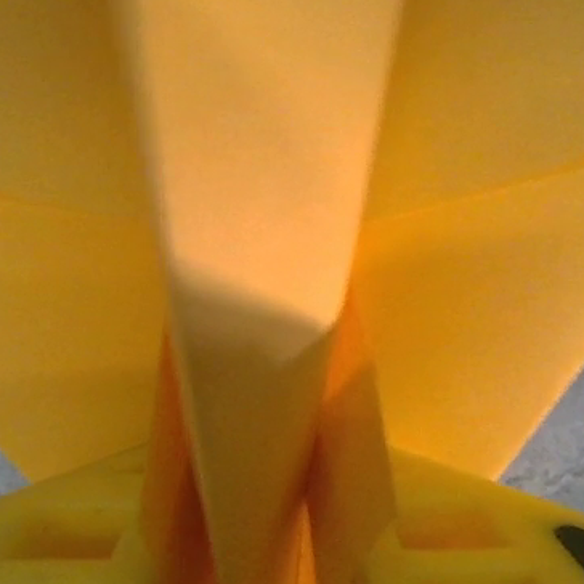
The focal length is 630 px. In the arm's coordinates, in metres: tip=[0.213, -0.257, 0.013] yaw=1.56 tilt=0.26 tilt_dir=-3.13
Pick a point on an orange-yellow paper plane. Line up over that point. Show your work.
Orange-yellow paper plane: pixel (255, 169)
Spot straight below the gripper: (255, 467)
Offset right in the image ≈ 0.000 m
Offset up in the image ≈ 0.047 m
Image right, in the arm's axes = (cos(yaw), sin(yaw)) = (cos(1.56), sin(1.56)) = (0.011, 1.000)
Image up, in the arm's axes = (-sin(yaw), cos(yaw)) = (-1.000, 0.011)
Move = offset right · image right + offset up · image up = 0.000 · (0.011, 1.000) + 0.047 · (-1.000, 0.011) = (-0.047, 0.001) m
Goal = tip + move = (0.213, -0.257) + (-0.047, 0.001) = (0.166, -0.256) m
Distance to move = √((-0.047)² + 0.001²) = 0.047 m
Lined up before the move (within 0.02 m)? 0.047 ≥ 0.02, so no
